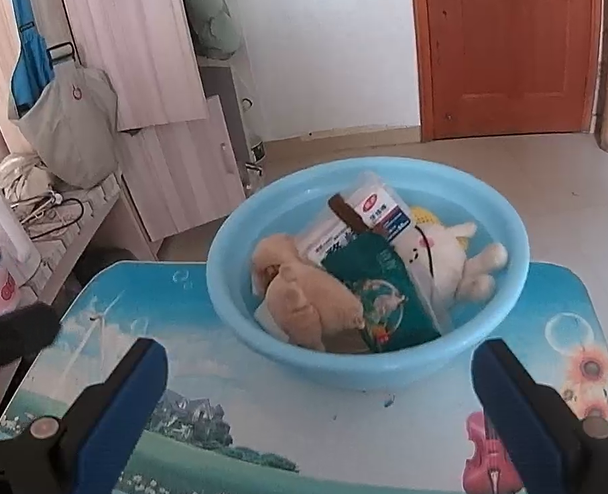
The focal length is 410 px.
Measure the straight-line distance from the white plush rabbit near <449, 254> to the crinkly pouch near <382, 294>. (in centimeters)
I get 7.4 centimetres.
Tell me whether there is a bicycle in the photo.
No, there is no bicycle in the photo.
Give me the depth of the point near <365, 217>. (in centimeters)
I'd estimate 27.6 centimetres.
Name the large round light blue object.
A plastic basin
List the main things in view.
A basin holding soft toys and packets sits on a printed table, with a bag, cabinets and a door behind it.
